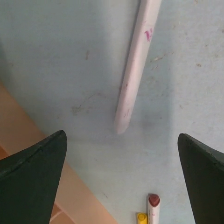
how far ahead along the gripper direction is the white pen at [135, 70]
3.9 cm
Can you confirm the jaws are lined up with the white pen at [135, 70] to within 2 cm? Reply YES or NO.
NO
